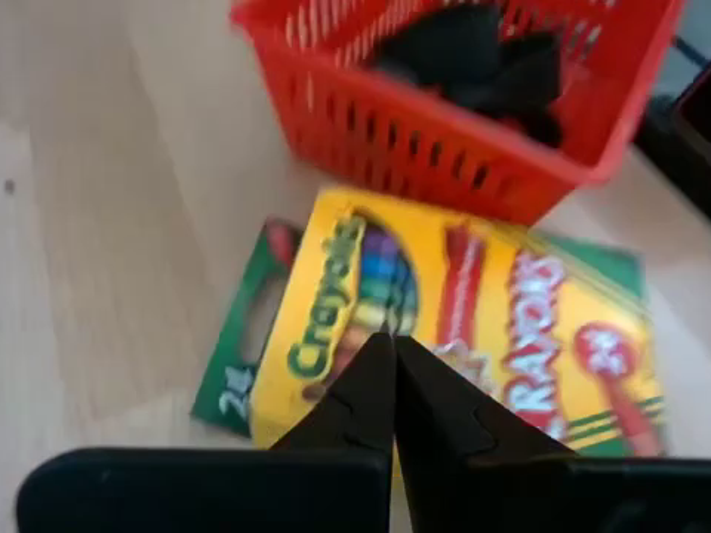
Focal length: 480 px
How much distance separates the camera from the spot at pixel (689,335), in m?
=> about 0.171 m
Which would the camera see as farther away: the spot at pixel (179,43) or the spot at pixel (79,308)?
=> the spot at pixel (179,43)
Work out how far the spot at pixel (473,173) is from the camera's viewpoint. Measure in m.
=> about 0.152 m
